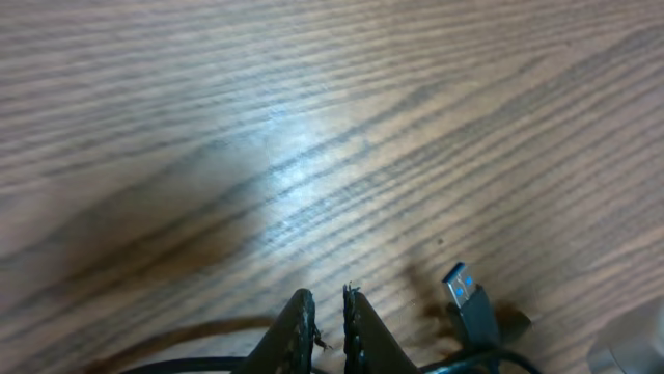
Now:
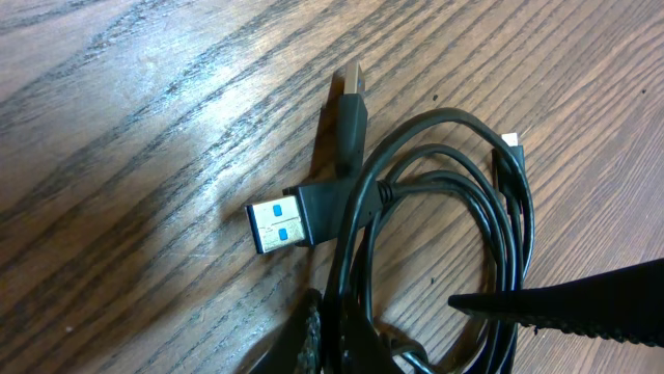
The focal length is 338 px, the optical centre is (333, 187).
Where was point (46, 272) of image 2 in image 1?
[83, 323]
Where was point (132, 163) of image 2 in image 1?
[165, 255]
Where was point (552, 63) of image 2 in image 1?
[587, 224]
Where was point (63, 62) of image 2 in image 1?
[143, 180]
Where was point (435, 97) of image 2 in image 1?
[440, 241]
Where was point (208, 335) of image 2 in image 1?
out of view
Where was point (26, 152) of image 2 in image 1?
[101, 235]
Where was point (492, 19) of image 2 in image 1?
[516, 177]
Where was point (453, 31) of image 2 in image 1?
[471, 185]
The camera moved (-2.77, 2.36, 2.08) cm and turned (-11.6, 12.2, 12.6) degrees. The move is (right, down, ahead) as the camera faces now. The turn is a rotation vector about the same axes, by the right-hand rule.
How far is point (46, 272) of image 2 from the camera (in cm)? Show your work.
In image 1: (83, 323)
Lens distortion: small
Corrected for the turn = (83, 323) rotated by (11.6, -12.2, -12.6) degrees = (14, 330)
Parallax in y = 330 - 272 = 58 px
Pixels from centre = 330 - 187 = 143 px
Depth = (focal length * move down - pixels from centre * move ahead) / parallax = (338 * 2.36 - 143 * 2.08) / 58 = (797.68 - 297.44) / 58 = 500.24 / 58 = 8.6 cm
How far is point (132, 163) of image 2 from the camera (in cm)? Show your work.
In image 1: (165, 255)
Lens distortion: small
Corrected for the turn = (165, 255) rotated by (11.6, -12.2, -12.6) degrees = (86, 237)
Parallax in y = 237 - 163 = 74 px
Pixels from centre = 237 - 187 = 50 px
Depth = (focal length * move down - pixels from centre * move ahead) / parallax = (338 * 2.36 - 50 * 2.08) / 74 = (797.68 - 104) / 74 = 693.68 / 74 = 9.4 cm
